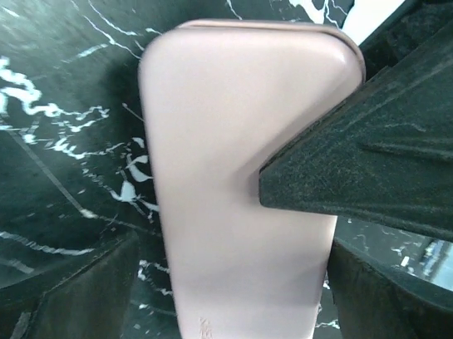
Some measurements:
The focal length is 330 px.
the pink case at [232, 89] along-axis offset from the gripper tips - 0.4 in
